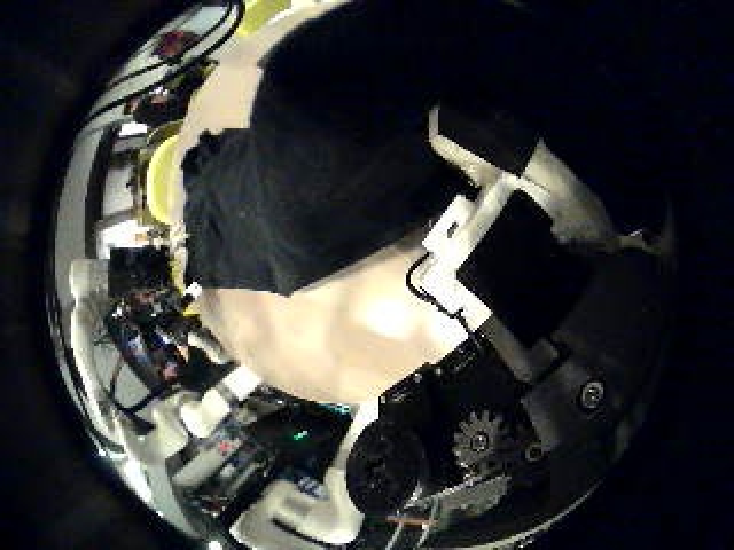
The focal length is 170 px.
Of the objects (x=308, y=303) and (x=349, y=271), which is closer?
(x=349, y=271)

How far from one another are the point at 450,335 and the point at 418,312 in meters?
0.044

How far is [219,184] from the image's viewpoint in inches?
8.24

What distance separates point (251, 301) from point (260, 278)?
79mm

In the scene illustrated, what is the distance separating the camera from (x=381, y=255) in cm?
16.7

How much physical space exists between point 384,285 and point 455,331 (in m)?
0.089

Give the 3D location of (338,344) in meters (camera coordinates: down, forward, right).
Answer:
(0.101, 0.223, -0.031)

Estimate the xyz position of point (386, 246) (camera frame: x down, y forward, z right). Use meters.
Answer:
(-0.023, 0.160, 0.024)

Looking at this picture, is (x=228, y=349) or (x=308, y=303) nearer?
(x=308, y=303)

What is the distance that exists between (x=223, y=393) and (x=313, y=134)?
67.9 cm

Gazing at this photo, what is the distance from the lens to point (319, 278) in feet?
0.654

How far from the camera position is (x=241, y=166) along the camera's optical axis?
18.5cm

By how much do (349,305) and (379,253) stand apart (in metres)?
0.072

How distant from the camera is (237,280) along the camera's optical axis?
25.3cm

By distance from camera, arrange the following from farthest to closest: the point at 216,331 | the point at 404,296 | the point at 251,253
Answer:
the point at 216,331
the point at 251,253
the point at 404,296

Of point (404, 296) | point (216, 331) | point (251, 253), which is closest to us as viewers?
point (404, 296)

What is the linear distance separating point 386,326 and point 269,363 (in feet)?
0.982

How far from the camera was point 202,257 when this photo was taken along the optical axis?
0.270m

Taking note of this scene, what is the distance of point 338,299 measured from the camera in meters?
0.201

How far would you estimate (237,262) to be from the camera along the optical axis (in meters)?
0.238

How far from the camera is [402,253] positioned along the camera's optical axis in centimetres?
15.9

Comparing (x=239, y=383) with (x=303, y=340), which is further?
(x=239, y=383)

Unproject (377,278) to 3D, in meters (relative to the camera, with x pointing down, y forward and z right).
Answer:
(0.008, 0.175, 0.017)
